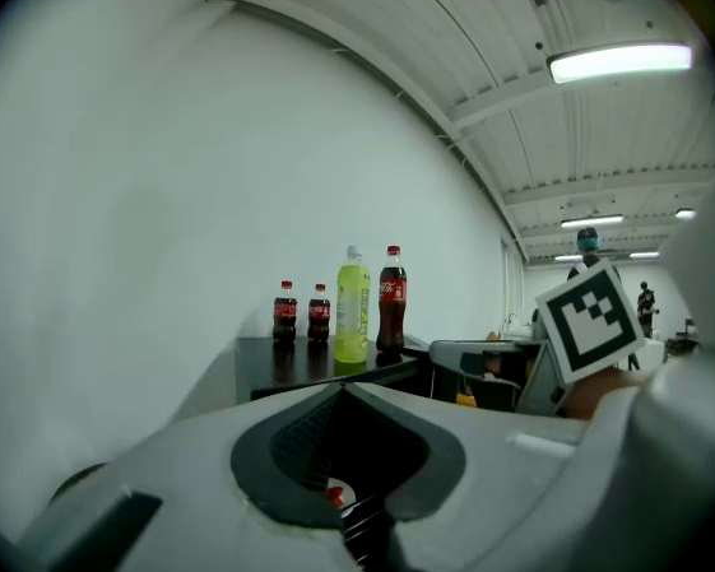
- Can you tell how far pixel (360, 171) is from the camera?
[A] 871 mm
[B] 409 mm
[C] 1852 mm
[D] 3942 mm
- A
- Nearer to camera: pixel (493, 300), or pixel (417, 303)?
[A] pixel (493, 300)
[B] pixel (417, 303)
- B
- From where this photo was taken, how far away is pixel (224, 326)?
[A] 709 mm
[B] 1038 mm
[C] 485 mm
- C
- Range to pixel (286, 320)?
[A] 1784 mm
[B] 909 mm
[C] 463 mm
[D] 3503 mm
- C
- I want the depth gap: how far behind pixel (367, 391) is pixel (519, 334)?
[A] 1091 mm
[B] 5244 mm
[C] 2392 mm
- C
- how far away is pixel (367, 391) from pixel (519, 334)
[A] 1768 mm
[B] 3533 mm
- B
